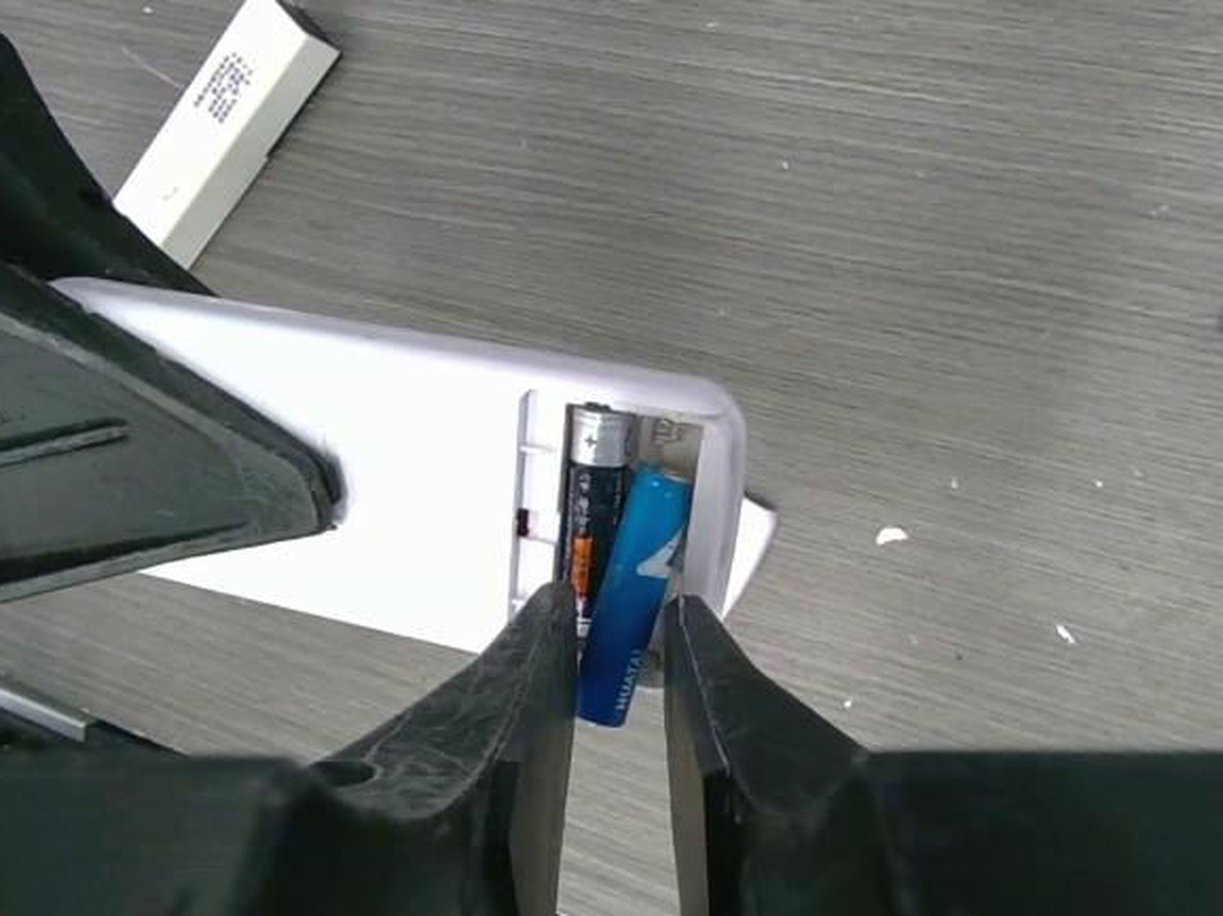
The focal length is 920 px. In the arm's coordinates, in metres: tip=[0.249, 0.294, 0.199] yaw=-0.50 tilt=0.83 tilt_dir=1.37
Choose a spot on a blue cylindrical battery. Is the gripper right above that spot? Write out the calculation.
Blue cylindrical battery: pixel (631, 595)
Where the gripper would land: (617, 614)
Error right in the picture ~ 0.003 m
Error up in the picture ~ 0.004 m
Picture right, in the arm's axes = (cos(yaw), sin(yaw)) = (cos(-0.50), sin(-0.50)) = (0.878, -0.479)
Picture up, in the arm's axes = (-sin(yaw), cos(yaw)) = (0.479, 0.878)
Move = error right * picture right + error up * picture up = 0.003 * (0.878, -0.479) + 0.004 * (0.479, 0.878) = (0.005, 0.002) m
Target = tip + move = (0.249, 0.294) + (0.005, 0.002) = (0.254, 0.296) m
Distance to move = sqrt(0.005**2 + 0.002**2) = 0.005 m
Lined up (within 0.02 m)? 0.005 < 0.02, so yes
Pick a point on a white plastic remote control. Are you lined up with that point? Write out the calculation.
White plastic remote control: pixel (371, 487)
Where the gripper would land: (617, 614)
Error right in the picture ~ -0.042 m
Error up in the picture ~ 0.020 m
Picture right, in the arm's axes = (cos(yaw), sin(yaw)) = (cos(-0.50), sin(-0.50)) = (0.878, -0.479)
Picture up, in the arm's axes = (-sin(yaw), cos(yaw)) = (0.479, 0.878)
Move = error right * picture right + error up * picture up = -0.042 * (0.878, -0.479) + 0.020 * (0.479, 0.878) = (-0.027, 0.038) m
Target = tip + move = (0.249, 0.294) + (-0.027, 0.038) = (0.222, 0.332) m
Distance to move = sqrt((-0.027)**2 + 0.038**2) = 0.047 m
Lined up (within 0.02 m)? 0.047 >= 0.02, so no
